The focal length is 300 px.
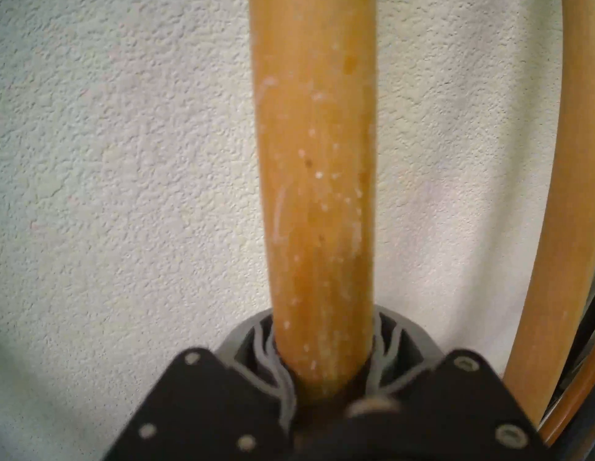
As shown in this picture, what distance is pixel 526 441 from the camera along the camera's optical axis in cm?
5.0

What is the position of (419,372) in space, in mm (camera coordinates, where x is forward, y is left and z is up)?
(78, -33, -40)

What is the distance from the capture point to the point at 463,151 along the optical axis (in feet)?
0.635

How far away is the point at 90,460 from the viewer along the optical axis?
0.237 m

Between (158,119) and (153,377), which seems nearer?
(158,119)

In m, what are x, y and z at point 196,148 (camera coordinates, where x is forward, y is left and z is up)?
(0.143, 0.049, 0.039)

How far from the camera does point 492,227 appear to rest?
246 mm

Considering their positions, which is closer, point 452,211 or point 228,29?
point 228,29

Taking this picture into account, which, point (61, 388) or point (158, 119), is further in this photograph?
point (61, 388)

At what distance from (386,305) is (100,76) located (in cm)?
24.4

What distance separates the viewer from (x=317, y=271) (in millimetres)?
70

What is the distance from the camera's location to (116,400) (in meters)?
0.207

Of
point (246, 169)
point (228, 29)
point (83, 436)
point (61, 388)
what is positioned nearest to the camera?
point (228, 29)

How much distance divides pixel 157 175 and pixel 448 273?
241 mm

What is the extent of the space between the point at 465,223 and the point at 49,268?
0.930 feet

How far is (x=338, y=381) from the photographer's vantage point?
8.3 cm

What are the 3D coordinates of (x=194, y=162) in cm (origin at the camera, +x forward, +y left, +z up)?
(14.6, 5.0, 3.3)

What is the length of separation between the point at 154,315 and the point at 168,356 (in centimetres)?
3.8

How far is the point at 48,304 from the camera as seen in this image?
15.7cm

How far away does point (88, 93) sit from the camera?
0.387 ft

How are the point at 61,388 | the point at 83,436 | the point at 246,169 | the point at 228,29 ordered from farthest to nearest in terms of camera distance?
the point at 83,436 > the point at 61,388 > the point at 246,169 > the point at 228,29

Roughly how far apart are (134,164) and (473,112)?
0.671 ft
